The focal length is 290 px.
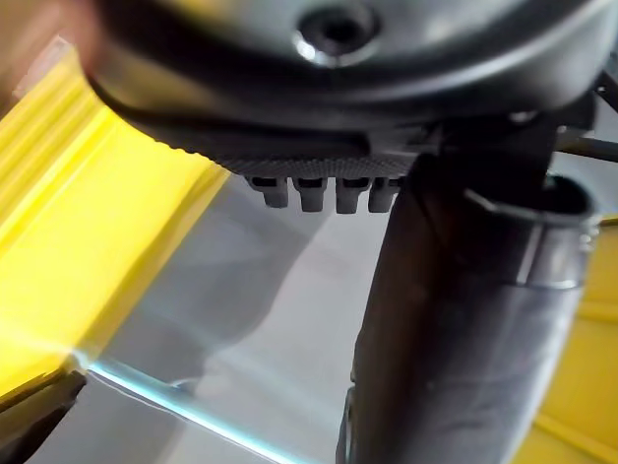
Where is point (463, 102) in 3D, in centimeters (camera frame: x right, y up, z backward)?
(2.4, 2.0, -4.6)

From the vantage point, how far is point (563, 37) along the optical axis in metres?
0.04

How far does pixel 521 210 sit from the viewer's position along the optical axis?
0.04 meters

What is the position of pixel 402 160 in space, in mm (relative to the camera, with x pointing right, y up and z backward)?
(20, 15, -62)

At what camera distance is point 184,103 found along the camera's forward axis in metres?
0.05

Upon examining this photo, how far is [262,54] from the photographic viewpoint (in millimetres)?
45

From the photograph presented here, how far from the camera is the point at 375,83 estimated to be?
0.148 ft

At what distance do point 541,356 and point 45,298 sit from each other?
240 millimetres

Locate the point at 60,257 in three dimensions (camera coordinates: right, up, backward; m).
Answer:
(-0.143, -0.015, -0.178)

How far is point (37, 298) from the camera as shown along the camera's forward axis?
6.99 inches

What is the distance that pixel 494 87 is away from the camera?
44 millimetres

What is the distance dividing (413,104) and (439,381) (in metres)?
0.05

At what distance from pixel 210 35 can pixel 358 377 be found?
0.07 meters

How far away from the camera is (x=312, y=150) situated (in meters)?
0.06

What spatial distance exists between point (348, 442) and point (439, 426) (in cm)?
3.9

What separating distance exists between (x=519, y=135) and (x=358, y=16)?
3.1 cm

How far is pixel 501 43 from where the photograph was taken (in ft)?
0.14

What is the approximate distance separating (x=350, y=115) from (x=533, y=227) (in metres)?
0.03
